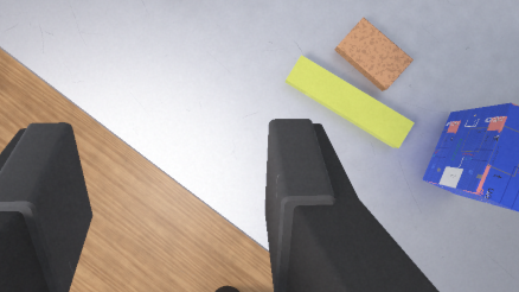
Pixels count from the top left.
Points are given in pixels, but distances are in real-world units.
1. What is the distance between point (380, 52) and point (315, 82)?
5.7 cm
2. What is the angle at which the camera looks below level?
89 deg
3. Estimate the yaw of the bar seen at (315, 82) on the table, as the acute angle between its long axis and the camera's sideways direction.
32 deg
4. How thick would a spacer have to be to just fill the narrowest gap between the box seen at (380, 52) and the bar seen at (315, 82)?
1.2 cm
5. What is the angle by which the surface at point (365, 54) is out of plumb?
90 deg
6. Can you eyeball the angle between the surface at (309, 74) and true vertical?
90 deg
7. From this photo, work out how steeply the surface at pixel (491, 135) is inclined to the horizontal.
89 deg
